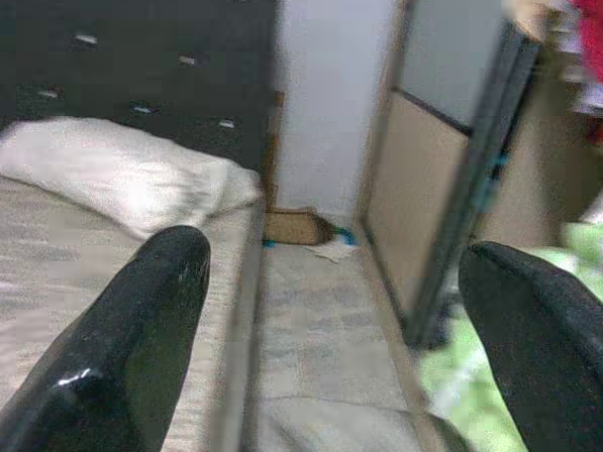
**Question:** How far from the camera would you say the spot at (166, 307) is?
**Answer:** approx. 7.2 cm

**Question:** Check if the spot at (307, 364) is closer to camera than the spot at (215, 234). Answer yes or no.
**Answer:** no

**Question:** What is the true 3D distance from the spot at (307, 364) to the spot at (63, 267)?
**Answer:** approx. 67.6 cm

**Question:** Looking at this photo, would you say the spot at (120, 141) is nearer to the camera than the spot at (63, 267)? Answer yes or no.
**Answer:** no

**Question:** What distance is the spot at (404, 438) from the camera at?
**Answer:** approx. 98.5 cm

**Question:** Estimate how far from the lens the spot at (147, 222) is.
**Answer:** approx. 87.1 cm

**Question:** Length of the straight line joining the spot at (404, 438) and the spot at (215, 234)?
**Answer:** approx. 66.7 cm

